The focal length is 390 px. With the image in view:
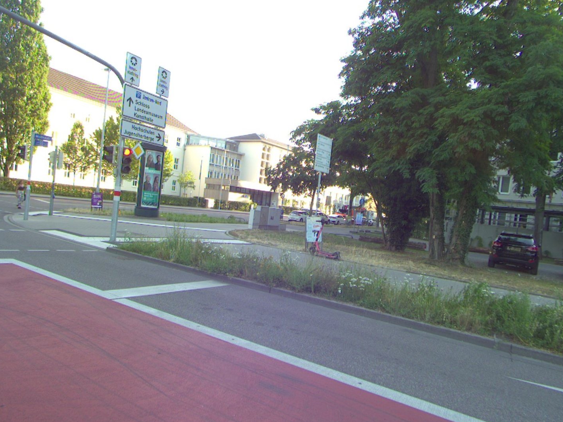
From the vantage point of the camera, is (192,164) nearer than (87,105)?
No

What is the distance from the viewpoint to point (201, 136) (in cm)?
7672

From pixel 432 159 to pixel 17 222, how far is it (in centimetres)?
1582

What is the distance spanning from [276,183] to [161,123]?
81.7 feet

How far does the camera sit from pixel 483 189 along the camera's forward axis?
14.1 meters

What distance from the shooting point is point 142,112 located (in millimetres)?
12518

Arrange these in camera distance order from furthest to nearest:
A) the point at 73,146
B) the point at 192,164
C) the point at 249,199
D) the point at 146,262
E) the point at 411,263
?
the point at 192,164
the point at 249,199
the point at 73,146
the point at 411,263
the point at 146,262

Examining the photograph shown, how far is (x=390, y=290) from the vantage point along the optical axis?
7641mm

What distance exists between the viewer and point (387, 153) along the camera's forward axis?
654 inches

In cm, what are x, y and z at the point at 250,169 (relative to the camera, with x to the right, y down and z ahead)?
(-634, -820, 7915)

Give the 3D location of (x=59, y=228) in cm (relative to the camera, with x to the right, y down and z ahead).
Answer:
(-836, 63, 1418)

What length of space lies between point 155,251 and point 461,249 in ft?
38.5

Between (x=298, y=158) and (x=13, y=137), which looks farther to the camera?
(x=13, y=137)

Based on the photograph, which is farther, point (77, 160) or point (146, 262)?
point (77, 160)

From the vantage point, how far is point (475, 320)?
670 centimetres

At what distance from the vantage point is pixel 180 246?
990cm

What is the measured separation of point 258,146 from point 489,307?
240ft

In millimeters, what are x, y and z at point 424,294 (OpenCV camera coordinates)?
(2648, 1504, 7434)

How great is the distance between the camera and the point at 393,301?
291 inches

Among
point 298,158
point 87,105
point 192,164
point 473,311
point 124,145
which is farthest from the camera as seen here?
point 192,164

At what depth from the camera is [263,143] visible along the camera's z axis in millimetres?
78695

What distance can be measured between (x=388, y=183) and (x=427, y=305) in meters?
13.9

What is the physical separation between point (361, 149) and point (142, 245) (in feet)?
47.2
